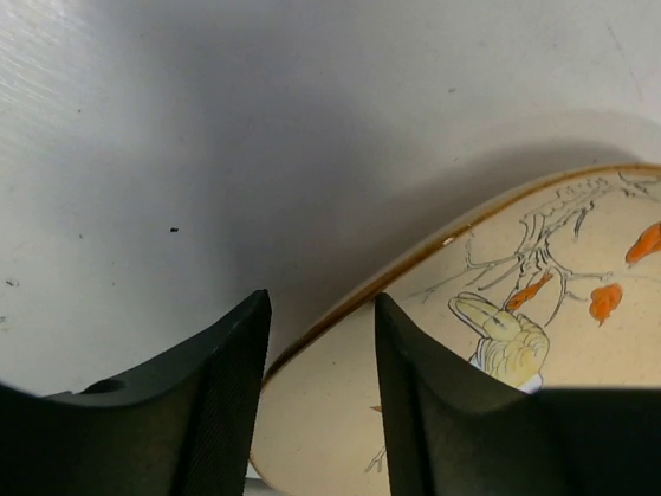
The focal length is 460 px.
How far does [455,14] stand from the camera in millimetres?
107

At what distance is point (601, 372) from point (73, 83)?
22.4 cm

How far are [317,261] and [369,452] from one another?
0.314 feet

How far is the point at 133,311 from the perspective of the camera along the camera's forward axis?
0.14 metres

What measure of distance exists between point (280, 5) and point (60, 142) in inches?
2.33

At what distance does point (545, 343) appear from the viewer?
180mm

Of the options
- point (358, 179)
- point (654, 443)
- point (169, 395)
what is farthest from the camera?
point (358, 179)

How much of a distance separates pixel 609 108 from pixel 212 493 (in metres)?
0.14

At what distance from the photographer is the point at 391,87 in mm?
116

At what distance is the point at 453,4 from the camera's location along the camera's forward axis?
106mm

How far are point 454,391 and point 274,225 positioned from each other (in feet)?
0.26

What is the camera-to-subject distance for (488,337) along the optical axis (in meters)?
0.17

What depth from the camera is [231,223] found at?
13.2 cm

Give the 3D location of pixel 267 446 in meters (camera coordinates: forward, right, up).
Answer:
(0.171, -0.023, -0.073)

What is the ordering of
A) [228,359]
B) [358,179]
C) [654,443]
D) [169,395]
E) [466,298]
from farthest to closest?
[466,298]
[358,179]
[228,359]
[169,395]
[654,443]

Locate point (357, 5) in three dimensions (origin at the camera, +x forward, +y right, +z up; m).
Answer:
(0.101, 0.006, 0.054)

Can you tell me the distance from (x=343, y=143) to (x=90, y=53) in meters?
0.06

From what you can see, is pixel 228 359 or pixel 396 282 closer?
pixel 228 359

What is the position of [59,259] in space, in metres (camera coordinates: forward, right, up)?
(0.127, -0.074, -0.003)

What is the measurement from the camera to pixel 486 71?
4.67 inches

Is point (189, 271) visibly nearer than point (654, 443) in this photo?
No

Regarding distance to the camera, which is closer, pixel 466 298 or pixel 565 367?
pixel 466 298

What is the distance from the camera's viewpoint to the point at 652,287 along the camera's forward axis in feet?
0.56
